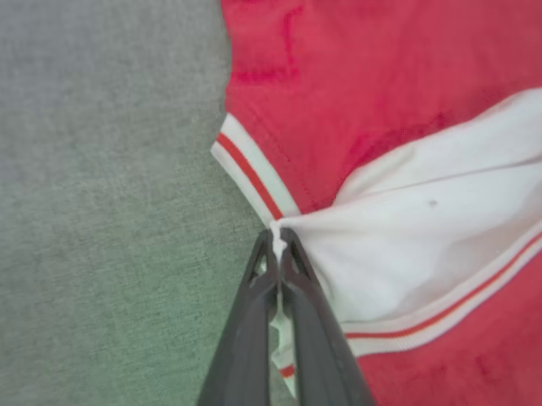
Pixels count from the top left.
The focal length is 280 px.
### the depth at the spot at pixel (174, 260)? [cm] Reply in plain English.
The range from the camera to the spot at pixel (174, 260) is 11.3 cm.

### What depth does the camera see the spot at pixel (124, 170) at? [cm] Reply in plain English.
The spot at pixel (124, 170) has a depth from the camera of 11.6 cm.

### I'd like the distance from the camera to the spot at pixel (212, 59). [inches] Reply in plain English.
Along the camera's viewing axis, the spot at pixel (212, 59) is 4.6 in out.

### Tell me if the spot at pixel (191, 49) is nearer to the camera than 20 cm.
Yes.

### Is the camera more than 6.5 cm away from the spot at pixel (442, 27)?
Yes.

